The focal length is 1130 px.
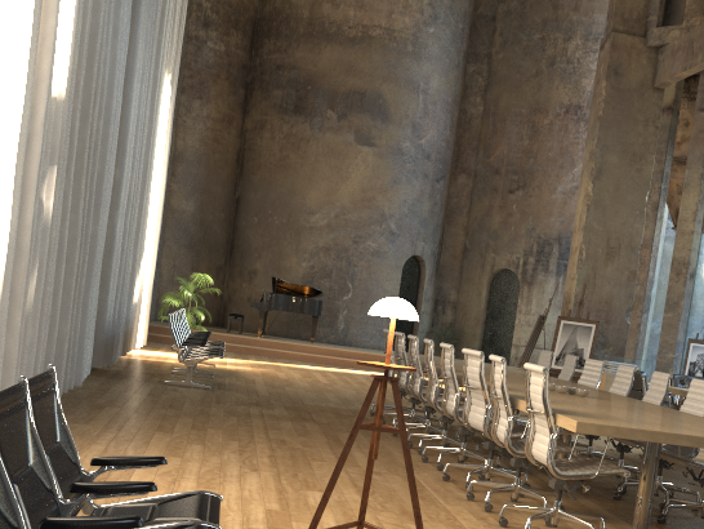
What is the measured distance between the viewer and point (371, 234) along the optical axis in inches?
1016

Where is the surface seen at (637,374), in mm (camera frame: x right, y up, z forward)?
(3988, -1522, 15533)

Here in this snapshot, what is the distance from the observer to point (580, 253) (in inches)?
774

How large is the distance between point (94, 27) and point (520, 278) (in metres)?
17.7

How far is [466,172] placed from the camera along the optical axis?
28007 mm

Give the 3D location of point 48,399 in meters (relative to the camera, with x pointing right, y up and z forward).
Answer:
(-1.09, -0.49, 4.15)

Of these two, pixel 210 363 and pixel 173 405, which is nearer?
pixel 173 405

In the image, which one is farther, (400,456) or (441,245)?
(441,245)

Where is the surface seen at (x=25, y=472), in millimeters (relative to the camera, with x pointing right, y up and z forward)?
(-1000, -641, 3520)

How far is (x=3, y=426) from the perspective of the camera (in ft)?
10.9

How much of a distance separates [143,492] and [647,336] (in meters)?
25.2

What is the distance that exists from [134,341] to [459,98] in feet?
40.8

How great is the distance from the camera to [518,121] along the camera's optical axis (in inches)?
1062

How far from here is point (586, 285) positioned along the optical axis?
1822 cm

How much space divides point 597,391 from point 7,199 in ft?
17.6

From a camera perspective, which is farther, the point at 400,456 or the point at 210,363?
the point at 210,363

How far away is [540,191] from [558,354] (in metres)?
9.13

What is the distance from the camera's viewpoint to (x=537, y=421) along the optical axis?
682 centimetres

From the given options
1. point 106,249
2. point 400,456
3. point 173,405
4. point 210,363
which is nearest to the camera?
point 400,456

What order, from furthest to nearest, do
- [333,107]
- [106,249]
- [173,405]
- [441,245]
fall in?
[441,245]
[333,107]
[106,249]
[173,405]

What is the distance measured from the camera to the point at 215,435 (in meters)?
9.48

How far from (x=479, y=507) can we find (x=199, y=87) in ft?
64.6

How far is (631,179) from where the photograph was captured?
776 inches
